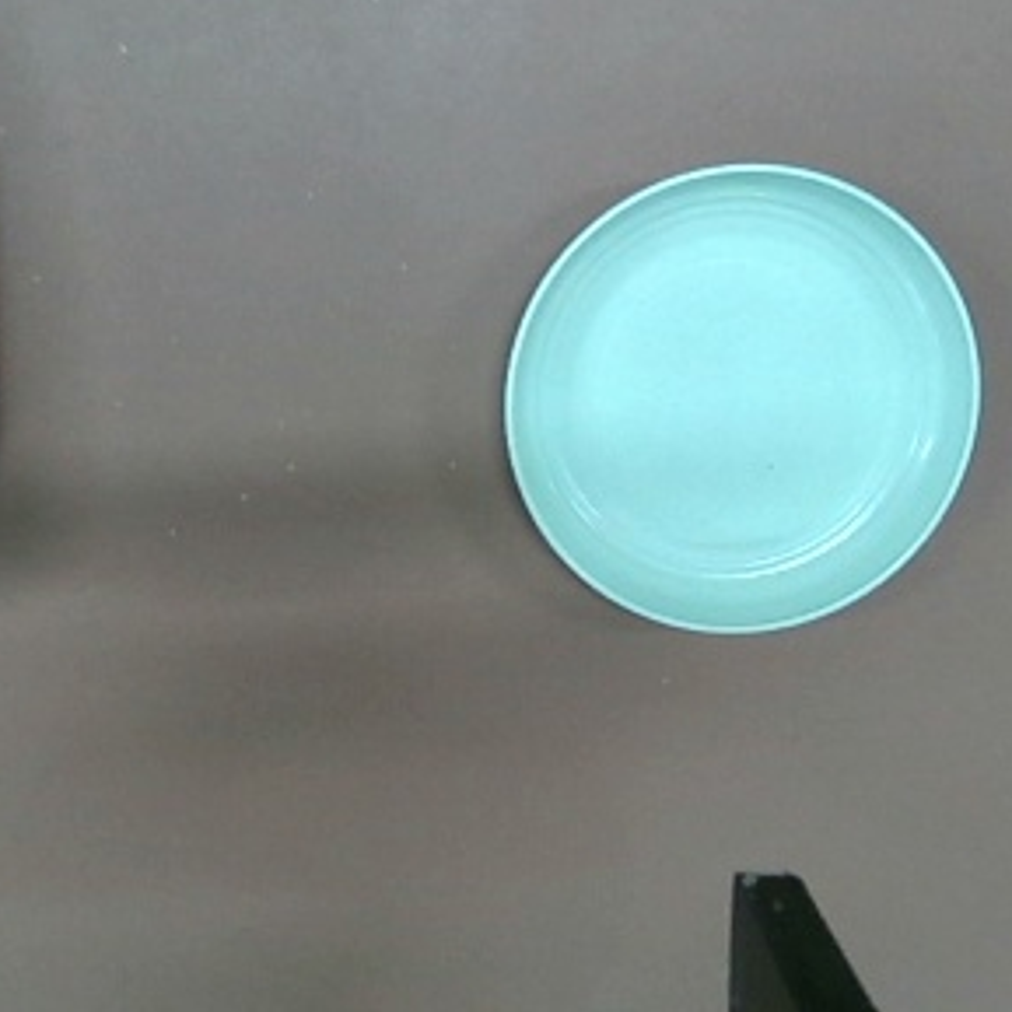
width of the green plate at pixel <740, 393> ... 0.199m
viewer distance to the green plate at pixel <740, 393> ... 0.581m
